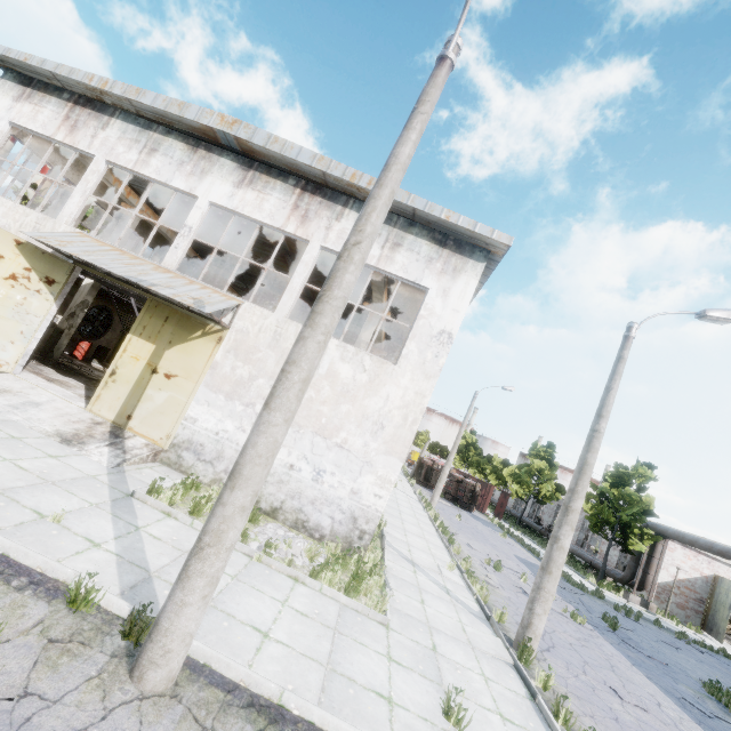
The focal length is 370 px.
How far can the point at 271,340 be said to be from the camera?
1113 centimetres

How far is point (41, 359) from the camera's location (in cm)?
1522

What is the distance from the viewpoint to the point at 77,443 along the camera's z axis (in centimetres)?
917

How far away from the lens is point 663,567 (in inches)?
1027

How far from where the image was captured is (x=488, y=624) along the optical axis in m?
9.63

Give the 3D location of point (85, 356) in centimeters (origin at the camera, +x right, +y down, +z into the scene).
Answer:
(-1510, -46, 1969)

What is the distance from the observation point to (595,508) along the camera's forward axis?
26047mm

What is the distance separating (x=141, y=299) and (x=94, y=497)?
9360 mm

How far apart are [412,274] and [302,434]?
590cm

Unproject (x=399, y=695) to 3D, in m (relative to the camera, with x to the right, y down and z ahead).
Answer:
(0.50, 4.90, 5.43)

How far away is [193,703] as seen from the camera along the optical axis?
12.8 ft

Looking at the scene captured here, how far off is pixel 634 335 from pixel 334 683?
10.6 m

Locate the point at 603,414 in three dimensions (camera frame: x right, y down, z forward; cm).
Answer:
(629, 128, 965)

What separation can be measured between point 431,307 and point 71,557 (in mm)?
9681

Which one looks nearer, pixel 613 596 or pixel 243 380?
pixel 243 380

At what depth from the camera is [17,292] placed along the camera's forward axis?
11.0 m

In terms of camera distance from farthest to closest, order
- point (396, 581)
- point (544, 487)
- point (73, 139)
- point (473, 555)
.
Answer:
point (544, 487) > point (473, 555) > point (73, 139) > point (396, 581)

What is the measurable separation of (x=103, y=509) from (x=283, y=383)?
5.28 meters

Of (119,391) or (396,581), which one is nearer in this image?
(396,581)

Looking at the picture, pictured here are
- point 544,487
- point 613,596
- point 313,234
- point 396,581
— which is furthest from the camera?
point 544,487

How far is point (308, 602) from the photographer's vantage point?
6.83 metres

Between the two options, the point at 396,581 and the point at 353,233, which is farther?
the point at 396,581

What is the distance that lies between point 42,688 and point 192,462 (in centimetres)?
747
